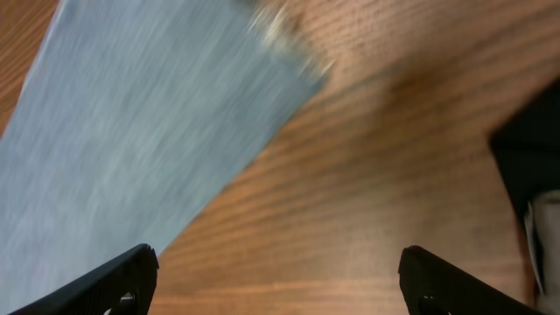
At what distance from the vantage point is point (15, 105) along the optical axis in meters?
0.24

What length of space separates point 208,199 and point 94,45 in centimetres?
13.4

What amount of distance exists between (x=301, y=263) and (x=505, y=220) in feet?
0.40

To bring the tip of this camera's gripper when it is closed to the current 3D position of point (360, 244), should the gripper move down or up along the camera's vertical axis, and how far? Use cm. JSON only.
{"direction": "down", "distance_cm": 2.0}

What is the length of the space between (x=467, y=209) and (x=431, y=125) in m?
0.05

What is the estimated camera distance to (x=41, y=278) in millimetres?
317

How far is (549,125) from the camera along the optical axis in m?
0.12

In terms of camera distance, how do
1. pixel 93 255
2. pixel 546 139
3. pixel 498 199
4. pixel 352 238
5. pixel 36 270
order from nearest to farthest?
1. pixel 546 139
2. pixel 498 199
3. pixel 352 238
4. pixel 93 255
5. pixel 36 270

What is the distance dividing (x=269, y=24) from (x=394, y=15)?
6.3 cm

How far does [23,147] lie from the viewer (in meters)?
0.26

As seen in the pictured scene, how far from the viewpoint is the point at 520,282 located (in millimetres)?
153

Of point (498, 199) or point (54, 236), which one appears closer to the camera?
point (498, 199)

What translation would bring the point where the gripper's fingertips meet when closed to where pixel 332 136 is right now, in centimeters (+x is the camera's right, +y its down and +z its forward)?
(3.1, -4.6, 6.7)

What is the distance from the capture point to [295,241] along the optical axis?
7.56 inches

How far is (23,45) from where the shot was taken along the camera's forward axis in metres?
0.22

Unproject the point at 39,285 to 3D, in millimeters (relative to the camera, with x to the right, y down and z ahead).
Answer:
(-273, 149, 323)

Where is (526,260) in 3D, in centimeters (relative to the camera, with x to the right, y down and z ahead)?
(13.1, 5.5, 14.8)

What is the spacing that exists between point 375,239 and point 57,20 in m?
0.26

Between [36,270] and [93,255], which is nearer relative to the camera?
[93,255]

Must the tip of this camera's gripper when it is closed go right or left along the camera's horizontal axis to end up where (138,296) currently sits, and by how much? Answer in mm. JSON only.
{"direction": "left", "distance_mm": 41}

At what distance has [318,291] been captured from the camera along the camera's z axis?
0.651 feet

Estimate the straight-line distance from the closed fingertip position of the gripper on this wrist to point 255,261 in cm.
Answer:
12.2

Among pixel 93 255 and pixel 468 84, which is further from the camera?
pixel 93 255

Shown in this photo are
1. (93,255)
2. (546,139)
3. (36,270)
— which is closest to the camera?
(546,139)

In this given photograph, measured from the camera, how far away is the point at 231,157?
187 mm

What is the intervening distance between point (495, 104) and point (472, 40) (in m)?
0.03

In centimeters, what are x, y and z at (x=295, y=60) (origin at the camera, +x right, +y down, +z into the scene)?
(1.0, -5.2, 15.5)
